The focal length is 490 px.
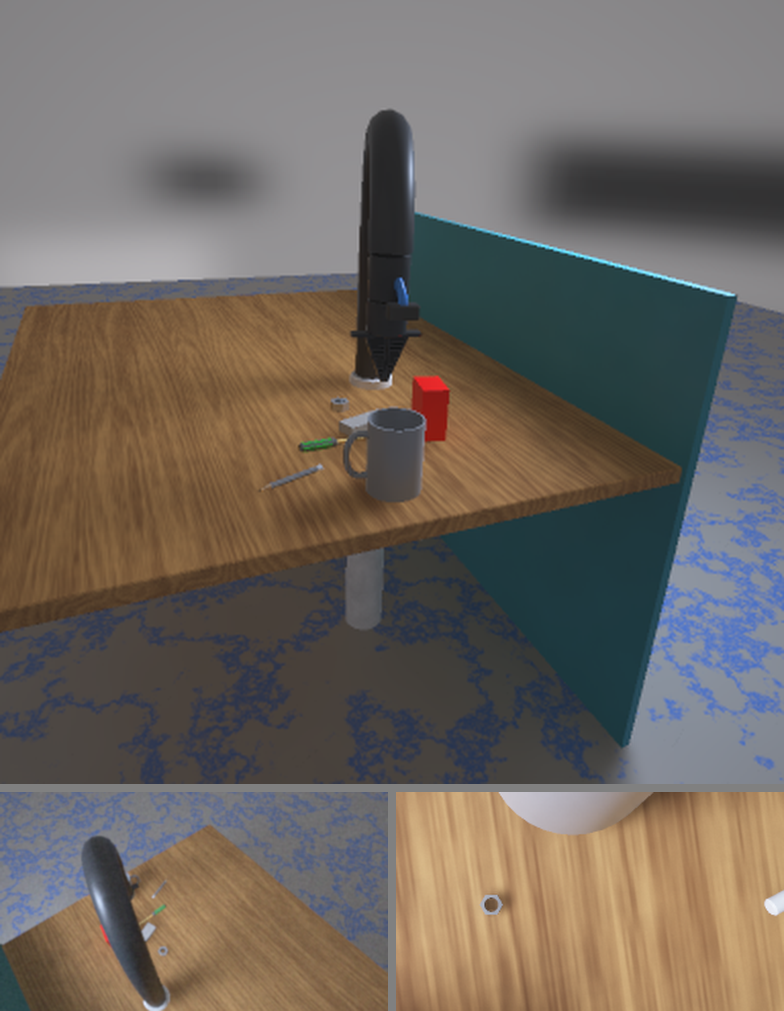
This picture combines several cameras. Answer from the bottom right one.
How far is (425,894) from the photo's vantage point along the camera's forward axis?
230 millimetres

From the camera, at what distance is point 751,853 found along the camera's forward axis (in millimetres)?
253

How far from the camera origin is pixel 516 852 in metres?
0.237

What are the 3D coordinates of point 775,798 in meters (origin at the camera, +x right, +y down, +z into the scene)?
(0.091, -0.051, 0.255)

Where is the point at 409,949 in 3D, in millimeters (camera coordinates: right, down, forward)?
(-88, 24, 228)

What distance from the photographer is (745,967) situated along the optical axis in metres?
0.252

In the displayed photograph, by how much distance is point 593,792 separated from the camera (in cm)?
15.7

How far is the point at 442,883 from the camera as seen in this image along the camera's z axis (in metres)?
0.231

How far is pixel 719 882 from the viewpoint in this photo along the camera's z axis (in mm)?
251

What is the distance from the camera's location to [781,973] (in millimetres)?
254

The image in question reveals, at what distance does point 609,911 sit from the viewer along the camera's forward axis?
242 mm
